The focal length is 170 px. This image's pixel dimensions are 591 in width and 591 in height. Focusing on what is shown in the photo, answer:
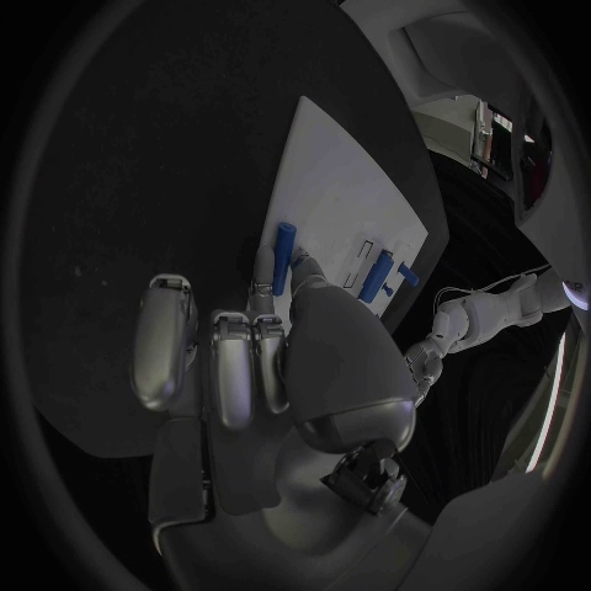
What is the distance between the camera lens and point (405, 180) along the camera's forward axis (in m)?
0.171

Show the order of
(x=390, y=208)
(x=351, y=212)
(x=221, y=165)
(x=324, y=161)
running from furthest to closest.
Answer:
(x=390, y=208) > (x=351, y=212) > (x=324, y=161) > (x=221, y=165)

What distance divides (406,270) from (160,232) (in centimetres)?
35.0

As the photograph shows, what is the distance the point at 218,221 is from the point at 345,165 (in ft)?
0.360

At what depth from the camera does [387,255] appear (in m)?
0.188

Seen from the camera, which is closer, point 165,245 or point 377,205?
point 165,245

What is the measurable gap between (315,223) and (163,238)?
12.1cm

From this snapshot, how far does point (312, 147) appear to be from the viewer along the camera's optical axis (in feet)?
0.331

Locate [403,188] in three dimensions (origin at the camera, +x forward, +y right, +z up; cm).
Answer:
(17.8, 15.2, 11.5)

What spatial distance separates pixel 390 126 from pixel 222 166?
167 mm

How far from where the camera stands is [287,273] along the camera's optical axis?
0.505ft

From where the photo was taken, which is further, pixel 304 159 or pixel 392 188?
pixel 392 188

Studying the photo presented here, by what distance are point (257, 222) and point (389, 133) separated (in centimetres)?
15.6

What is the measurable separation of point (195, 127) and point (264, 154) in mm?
45

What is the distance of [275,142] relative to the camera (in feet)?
0.299

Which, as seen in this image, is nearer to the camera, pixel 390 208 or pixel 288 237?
pixel 288 237

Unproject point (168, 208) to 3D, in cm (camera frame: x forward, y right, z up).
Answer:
(8.1, -7.7, 4.3)

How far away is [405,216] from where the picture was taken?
0.693 ft

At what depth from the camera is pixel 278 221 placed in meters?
0.121

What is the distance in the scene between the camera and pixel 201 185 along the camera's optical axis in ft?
0.278

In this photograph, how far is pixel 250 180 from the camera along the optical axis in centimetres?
9.9

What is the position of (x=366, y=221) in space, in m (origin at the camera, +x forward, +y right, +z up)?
(0.172, 0.086, 0.068)

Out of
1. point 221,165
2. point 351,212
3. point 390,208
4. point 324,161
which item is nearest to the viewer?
point 221,165
